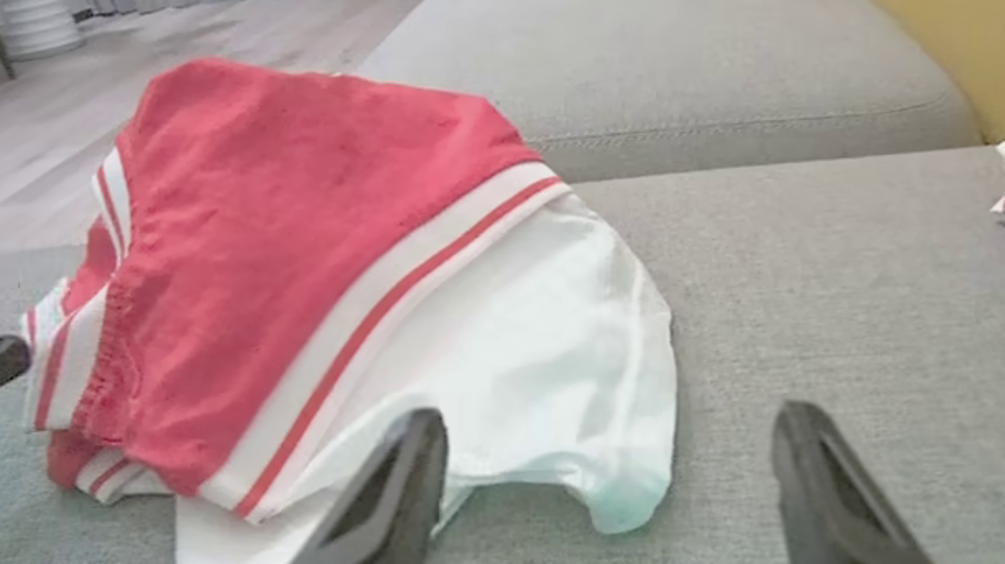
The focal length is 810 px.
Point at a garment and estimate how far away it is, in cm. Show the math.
Position in the image: (344, 273)
Endpoints: (32, 384), (623, 245)
Apparent span = √((623 - 32)² + (384 - 245)²) = 607 px
True span ≈ 17.6 cm
Depth = focal length × true span / apparent span = 810 × 17.6 / 607 = 23.5 cm
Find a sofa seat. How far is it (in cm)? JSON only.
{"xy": [658, 35], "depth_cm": 68.9}
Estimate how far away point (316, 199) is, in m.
0.238
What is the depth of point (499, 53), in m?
0.694
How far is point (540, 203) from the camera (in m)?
0.267
